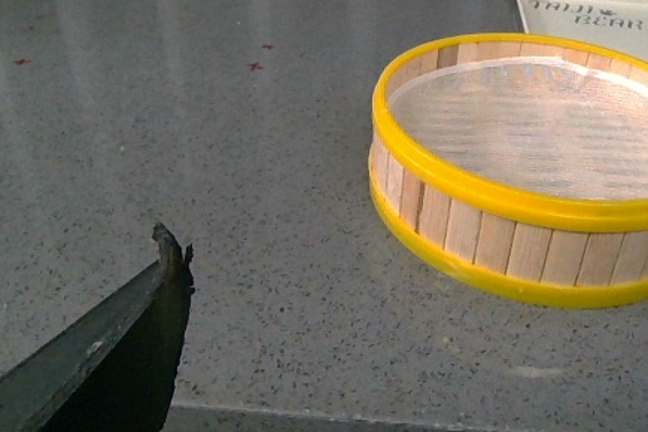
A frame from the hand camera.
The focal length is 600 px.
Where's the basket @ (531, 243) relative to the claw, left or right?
That's right.
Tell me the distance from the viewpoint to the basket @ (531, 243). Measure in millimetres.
The basket @ (531, 243) sits about 295 mm away.
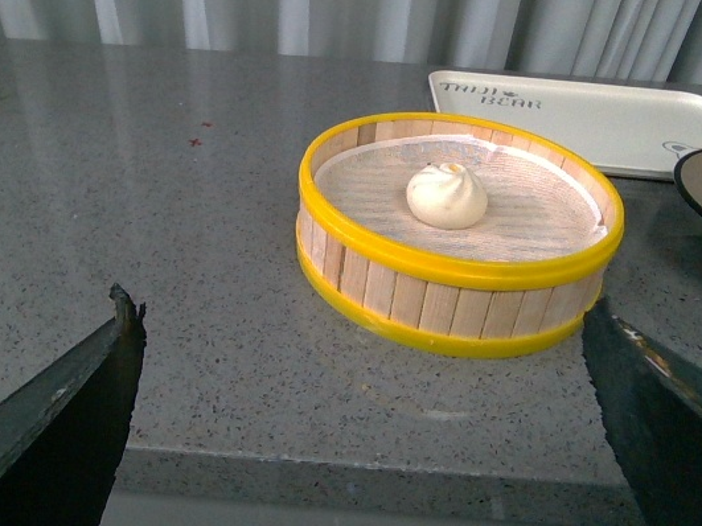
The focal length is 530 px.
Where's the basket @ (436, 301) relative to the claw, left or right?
That's right.
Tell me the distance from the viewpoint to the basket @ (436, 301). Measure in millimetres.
The basket @ (436, 301) sits about 294 mm away.
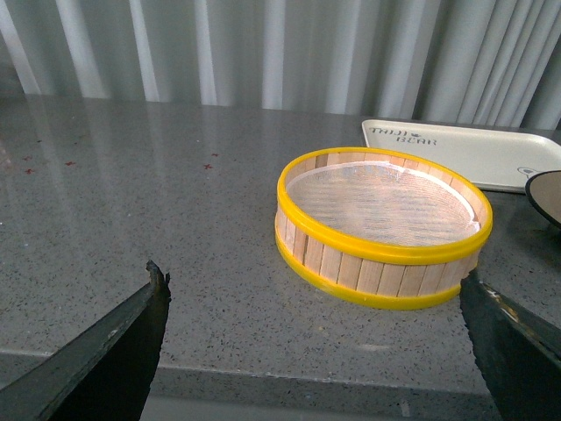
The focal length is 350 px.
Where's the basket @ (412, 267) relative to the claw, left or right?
That's right.
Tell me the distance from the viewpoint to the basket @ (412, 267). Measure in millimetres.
The basket @ (412, 267) sits about 286 mm away.
